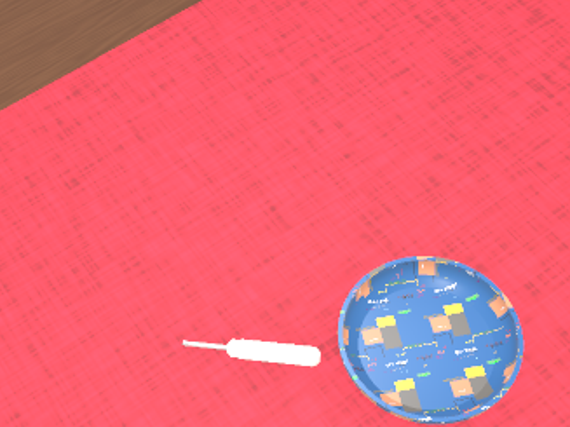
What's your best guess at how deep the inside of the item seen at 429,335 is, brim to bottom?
21 mm.
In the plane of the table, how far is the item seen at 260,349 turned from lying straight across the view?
6 degrees.
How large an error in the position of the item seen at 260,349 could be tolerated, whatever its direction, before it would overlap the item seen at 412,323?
15 mm.
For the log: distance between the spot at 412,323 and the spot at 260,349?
122 mm.
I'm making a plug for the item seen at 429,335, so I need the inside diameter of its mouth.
130 mm.
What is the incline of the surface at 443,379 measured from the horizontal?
0 degrees.
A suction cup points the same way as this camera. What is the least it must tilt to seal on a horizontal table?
32 degrees.
